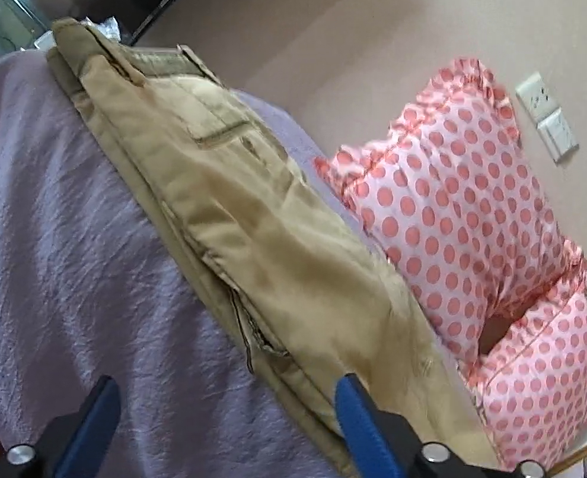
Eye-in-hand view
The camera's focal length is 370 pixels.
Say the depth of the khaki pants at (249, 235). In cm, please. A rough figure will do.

Roughly 15 cm.

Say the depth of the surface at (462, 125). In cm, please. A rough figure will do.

Roughly 59 cm.

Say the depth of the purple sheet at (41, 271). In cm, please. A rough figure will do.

Roughly 15 cm.

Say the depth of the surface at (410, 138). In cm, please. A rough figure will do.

Roughly 58 cm.

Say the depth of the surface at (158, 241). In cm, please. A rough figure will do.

Roughly 14 cm.

